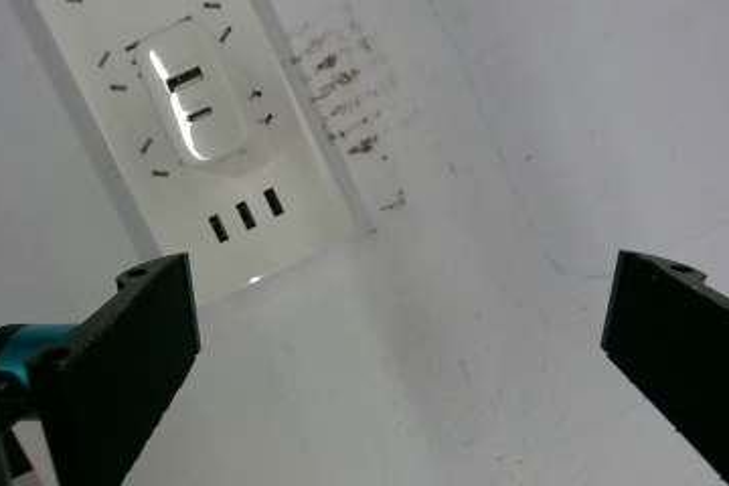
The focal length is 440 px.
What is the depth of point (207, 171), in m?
0.199
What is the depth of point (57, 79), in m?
0.224
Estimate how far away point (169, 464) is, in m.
0.240
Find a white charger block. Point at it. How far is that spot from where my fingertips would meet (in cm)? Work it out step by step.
Where the fingertips would meet: pixel (386, 268), depth ≈ 11.2 cm
White charger block: pixel (175, 65), depth ≈ 14.6 cm
Forward = object depth - fingertip depth = 14.6 - 11.2 = 3.4 cm
Right of the fingertips ≈ -6.8 cm
Down from the fingertips ≈ -6.5 cm
Distance = sqrt(forward^2 + right^2 + down^2) = sqrt(3.4^2 + (-6.8)^2 + (-6.5)^2) = 10.0 cm
